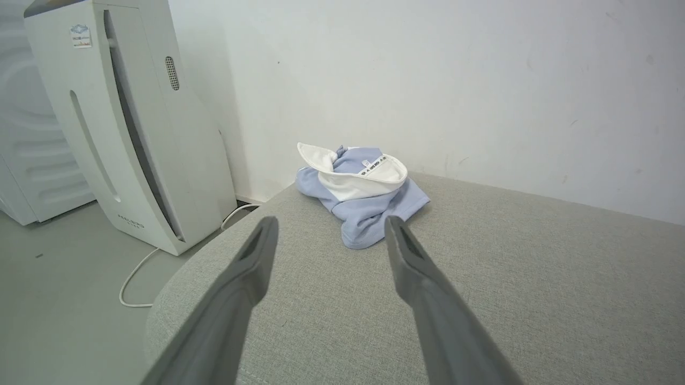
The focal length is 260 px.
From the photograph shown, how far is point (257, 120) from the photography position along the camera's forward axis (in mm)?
915

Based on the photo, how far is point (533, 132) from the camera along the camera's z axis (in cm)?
57.9

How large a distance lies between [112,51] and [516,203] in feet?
3.006

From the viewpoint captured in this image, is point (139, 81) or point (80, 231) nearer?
point (139, 81)

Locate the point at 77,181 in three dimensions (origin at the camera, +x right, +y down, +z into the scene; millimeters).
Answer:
(-1144, -102, 1086)

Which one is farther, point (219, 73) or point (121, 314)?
point (219, 73)

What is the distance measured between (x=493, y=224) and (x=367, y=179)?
19.0 cm

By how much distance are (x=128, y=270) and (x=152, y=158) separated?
41.9cm

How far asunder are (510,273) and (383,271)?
14.1 centimetres

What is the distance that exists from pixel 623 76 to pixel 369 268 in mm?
625

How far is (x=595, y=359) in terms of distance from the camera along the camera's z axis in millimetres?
211

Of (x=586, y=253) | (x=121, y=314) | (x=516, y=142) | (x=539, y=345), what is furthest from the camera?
(x=121, y=314)

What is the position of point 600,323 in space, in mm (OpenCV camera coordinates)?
(244, 112, 234)

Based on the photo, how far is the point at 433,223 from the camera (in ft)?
1.230

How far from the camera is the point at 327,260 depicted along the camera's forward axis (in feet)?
1.066

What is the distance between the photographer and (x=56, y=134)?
0.996 meters

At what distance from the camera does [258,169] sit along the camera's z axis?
3.382 feet

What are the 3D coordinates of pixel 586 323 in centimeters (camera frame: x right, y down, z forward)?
(23.0, 11.2, 23.6)

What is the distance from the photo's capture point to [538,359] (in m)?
0.217

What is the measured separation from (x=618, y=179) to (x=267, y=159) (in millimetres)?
990

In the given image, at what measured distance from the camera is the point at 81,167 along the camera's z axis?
0.861m

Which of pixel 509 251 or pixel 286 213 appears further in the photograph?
pixel 286 213

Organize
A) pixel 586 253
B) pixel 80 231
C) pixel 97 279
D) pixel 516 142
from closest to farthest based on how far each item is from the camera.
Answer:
pixel 586 253
pixel 516 142
pixel 97 279
pixel 80 231
